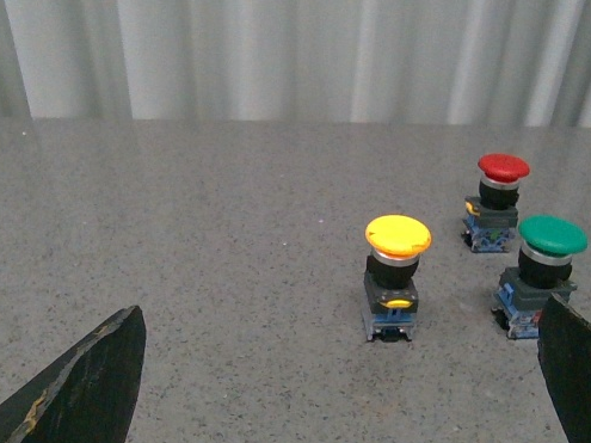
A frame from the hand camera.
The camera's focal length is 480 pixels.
> How far is the green button near (543, 271) beyond where the jaws currently end, along the gripper axis in inches? No need to be exact.
6 inches
> Looking at the image, is the yellow button near (395, 274) situated on the gripper's left or right?
Right
> Robot, is the red button near (497, 197) under 9 inches from your finger tips? (Y/N)
N
